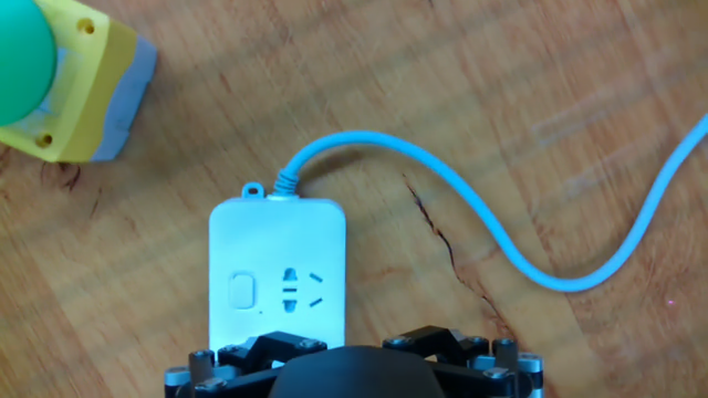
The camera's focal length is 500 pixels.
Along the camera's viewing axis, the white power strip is 272 millimeters out.
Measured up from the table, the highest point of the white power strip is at 30 millimeters.
